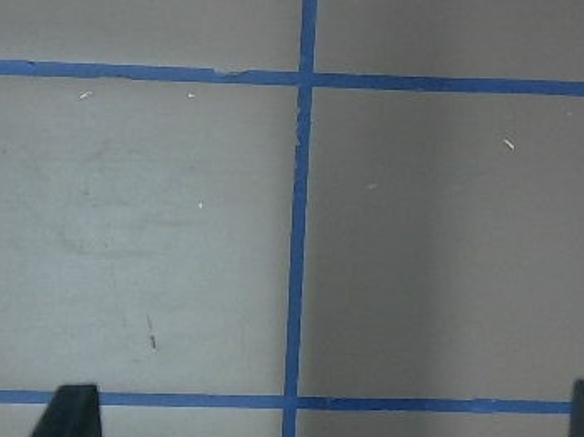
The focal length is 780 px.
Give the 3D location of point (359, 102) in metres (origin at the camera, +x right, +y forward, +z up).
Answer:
(0.047, 0.549, 0.082)

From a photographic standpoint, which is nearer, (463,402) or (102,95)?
(102,95)

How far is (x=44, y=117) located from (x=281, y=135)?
16.6 cm

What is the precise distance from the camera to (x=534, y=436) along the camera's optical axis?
0.598 meters

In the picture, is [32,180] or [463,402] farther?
[463,402]

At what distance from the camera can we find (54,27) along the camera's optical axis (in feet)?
1.739

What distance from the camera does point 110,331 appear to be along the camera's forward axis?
56.8 cm

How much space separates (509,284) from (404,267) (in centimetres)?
7.9

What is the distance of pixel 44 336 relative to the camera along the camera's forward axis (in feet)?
1.858

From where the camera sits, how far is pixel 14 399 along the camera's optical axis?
57.3cm

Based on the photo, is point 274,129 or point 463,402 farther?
point 463,402

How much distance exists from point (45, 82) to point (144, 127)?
0.074 metres

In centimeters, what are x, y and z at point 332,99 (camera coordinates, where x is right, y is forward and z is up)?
(2.9, 54.8, 8.4)

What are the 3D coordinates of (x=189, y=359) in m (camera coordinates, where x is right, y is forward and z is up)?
(-0.076, 0.575, -0.104)

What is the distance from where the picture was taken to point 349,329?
0.577 meters

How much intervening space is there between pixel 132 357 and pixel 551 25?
382 mm

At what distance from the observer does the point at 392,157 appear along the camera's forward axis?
1.827 feet

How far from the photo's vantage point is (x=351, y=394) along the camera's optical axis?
58.5cm

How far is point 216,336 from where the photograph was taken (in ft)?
1.879

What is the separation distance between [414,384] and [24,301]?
0.293 meters

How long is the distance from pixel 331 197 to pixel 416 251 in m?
0.074
